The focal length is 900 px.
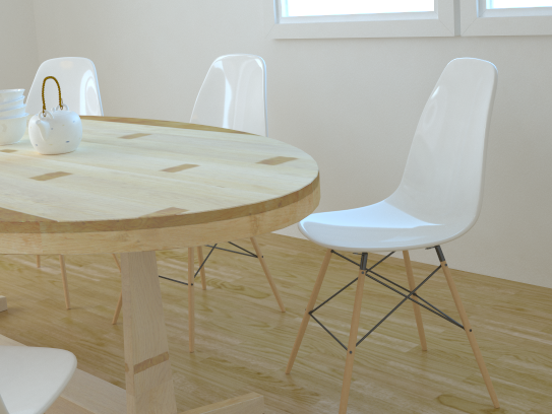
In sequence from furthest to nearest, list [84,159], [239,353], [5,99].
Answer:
[239,353] > [5,99] > [84,159]

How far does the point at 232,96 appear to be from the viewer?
3202 mm

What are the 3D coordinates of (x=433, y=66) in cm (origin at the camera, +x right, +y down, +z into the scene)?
(59, -53, 343)

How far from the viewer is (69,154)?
2377 mm

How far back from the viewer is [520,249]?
3367 millimetres

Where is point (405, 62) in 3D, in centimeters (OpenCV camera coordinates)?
(50, -56, 351)

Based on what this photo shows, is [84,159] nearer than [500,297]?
Yes

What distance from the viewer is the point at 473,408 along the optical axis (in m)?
2.47

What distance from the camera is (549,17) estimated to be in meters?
3.04

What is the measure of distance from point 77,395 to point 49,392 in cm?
87

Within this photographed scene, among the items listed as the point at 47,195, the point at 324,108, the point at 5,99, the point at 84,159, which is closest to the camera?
the point at 47,195

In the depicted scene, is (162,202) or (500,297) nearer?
(162,202)

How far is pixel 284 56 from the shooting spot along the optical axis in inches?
154

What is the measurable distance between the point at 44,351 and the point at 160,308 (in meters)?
0.50

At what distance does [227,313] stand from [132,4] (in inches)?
78.5

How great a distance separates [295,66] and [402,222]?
4.87 ft

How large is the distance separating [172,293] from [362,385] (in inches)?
41.3

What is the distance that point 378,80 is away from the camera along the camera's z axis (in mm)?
3608

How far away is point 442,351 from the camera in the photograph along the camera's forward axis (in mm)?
2832

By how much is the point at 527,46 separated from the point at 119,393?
1820 millimetres

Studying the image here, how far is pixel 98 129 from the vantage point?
279cm

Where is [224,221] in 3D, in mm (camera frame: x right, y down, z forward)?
(-99, 28, 1723)

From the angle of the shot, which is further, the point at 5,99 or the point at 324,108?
the point at 324,108
